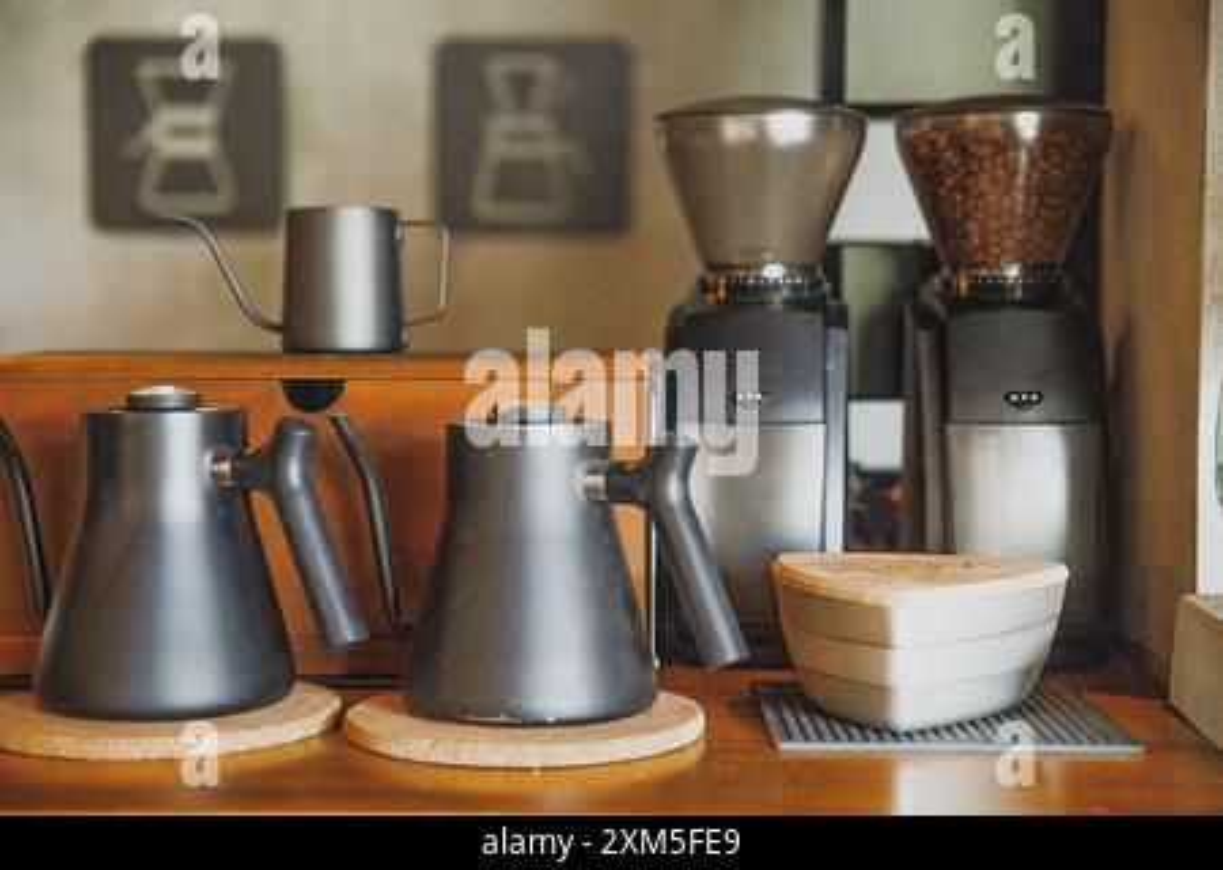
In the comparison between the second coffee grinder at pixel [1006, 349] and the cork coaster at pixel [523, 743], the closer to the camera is the cork coaster.
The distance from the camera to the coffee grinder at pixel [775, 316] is 1.7 m.
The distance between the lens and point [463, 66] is 2.0 m.
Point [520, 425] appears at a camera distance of 1.5 m.
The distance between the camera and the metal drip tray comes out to 1.5 m.
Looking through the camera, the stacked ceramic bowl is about 1.5 m away.
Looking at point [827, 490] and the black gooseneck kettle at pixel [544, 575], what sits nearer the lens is the black gooseneck kettle at pixel [544, 575].
